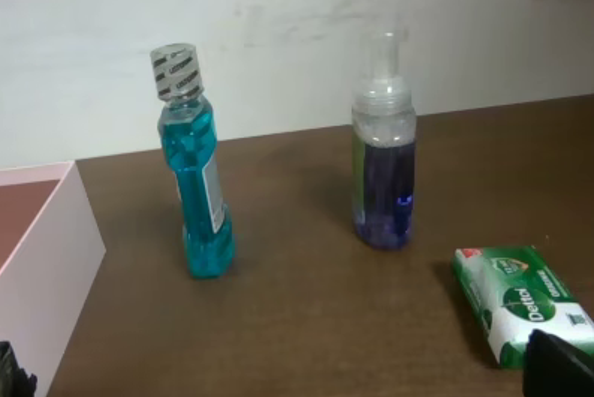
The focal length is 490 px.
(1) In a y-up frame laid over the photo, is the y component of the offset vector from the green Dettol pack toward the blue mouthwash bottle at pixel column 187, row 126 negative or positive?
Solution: positive
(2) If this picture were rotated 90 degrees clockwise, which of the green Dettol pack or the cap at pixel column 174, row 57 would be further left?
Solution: the green Dettol pack
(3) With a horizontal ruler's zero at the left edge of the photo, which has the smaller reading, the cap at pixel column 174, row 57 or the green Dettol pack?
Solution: the cap
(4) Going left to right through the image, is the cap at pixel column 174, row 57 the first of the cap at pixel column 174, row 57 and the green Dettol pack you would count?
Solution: yes
